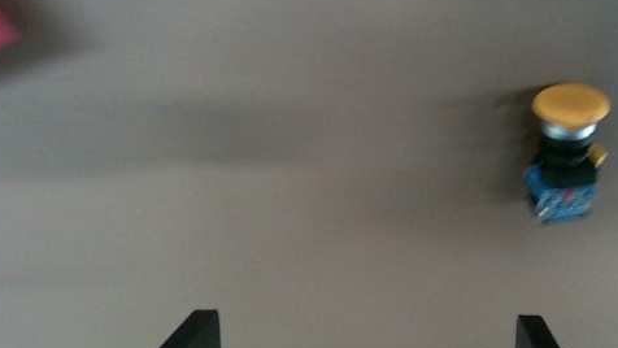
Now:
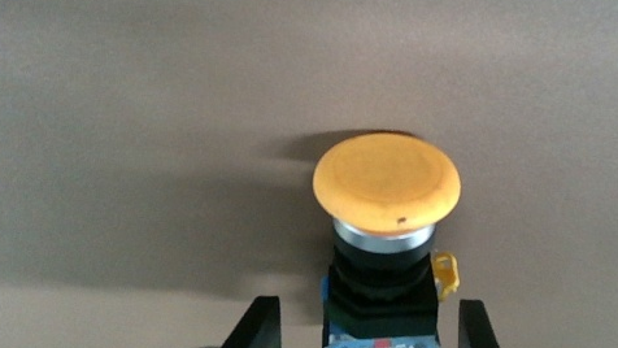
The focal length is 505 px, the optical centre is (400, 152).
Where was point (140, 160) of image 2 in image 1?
[439, 115]
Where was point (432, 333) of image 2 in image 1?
[595, 181]
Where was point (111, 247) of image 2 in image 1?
[416, 166]
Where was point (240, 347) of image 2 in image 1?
on the gripper
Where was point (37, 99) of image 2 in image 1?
[398, 90]
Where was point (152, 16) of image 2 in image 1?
[456, 43]
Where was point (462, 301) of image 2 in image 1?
on the gripper
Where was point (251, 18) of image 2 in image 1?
[499, 38]
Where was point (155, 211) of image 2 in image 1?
[441, 142]
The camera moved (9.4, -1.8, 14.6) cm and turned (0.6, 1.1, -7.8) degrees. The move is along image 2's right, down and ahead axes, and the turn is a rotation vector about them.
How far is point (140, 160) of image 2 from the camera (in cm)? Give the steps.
Match in image 1: (439, 115)
Lens distortion: small
With the camera's turn undone = (439, 115) rotated by (-0.6, -1.1, 7.8) degrees = (434, 125)
Shift in x = 434 − 140 = 294 px
Pixels from centre = 434 − 400 = 34 px
Depth = (focal length × move right − pixels from centre × move ahead) ÷ shift = (505 × 9.4 − 34 × 14.6) ÷ 294 = (4747 − 496.4) ÷ 294 = 4250.6 ÷ 294 = 14.5 cm
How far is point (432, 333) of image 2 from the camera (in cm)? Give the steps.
Match in image 1: (595, 181)
Lens distortion: small
With the camera's turn undone = (595, 181) rotated by (-0.6, -1.1, 7.8) degrees = (578, 211)
Shift in x = 578 − 432 = 146 px
Pixels from centre = 578 − 400 = 178 px
Depth = (focal length × move right − pixels from centre × move ahead) ÷ shift = (505 × 9.4 − 178 × 14.6) ÷ 146 = (4747 − 2598.8) ÷ 146 = 2148.2 ÷ 146 = 14.7 cm
